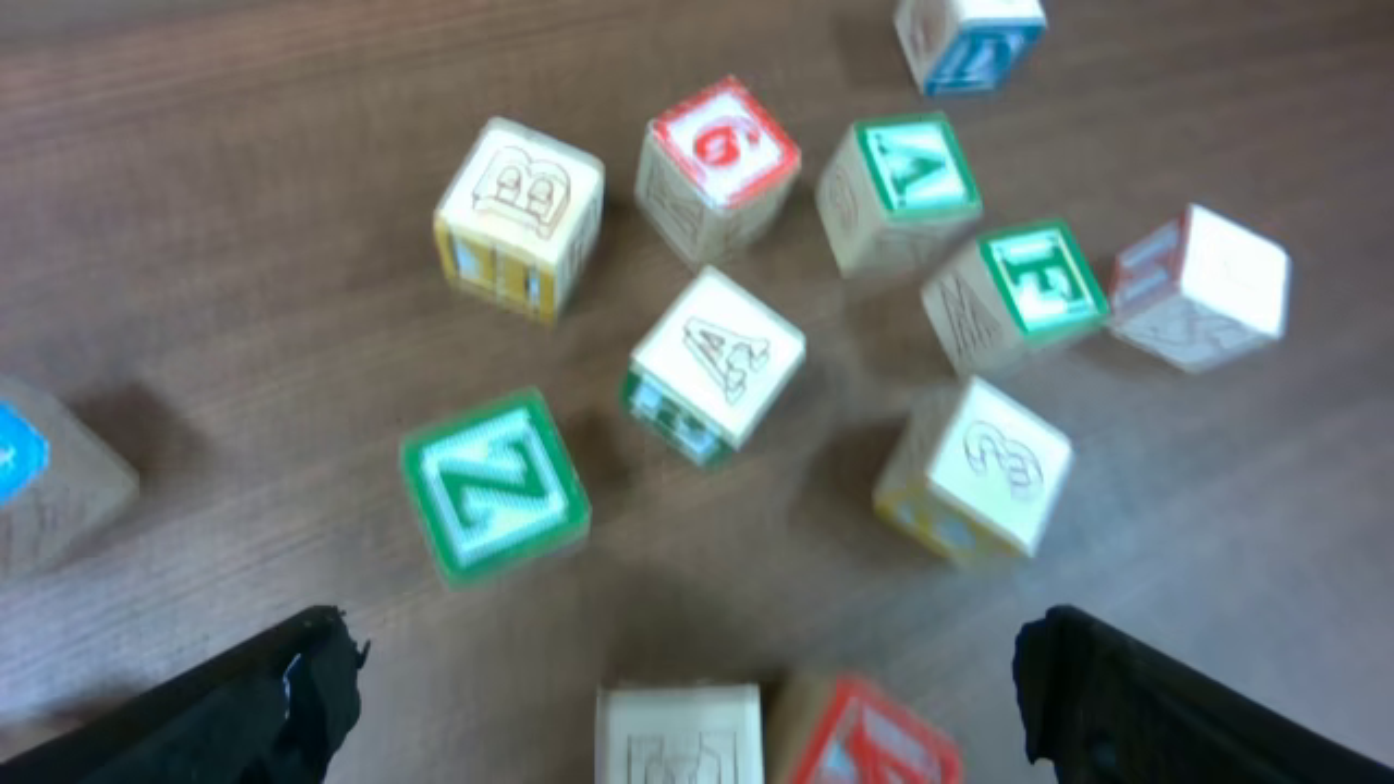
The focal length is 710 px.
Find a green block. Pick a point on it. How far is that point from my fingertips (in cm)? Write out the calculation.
Where the fingertips would meet: pixel (692, 644), depth ≈ 9.5 cm
Green block: pixel (495, 491), depth ≈ 13.9 cm
Ahead = object depth - fingertip depth = 13.9 - 9.5 = 4.4 cm
Right of the fingertips ≈ -3.9 cm
Down from the fingertips ≈ -1.5 cm
Distance = √(ahead² + right² + down²) = √(4.4² + (-3.9)² + (-1.5)²) = 6.1 cm
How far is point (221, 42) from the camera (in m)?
0.196
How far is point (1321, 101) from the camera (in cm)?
27.6
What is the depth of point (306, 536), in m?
0.159
